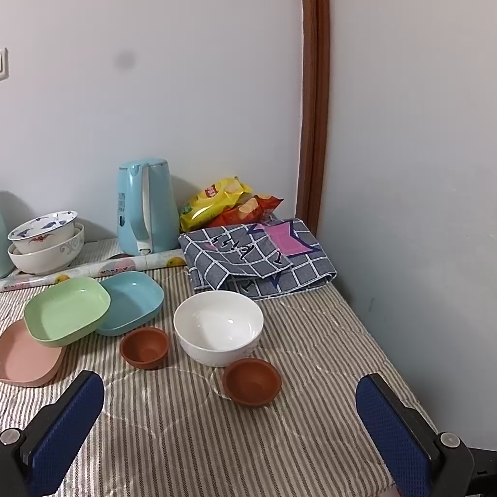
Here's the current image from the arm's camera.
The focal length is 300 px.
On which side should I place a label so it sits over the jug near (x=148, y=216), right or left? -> left
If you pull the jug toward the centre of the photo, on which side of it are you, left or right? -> right
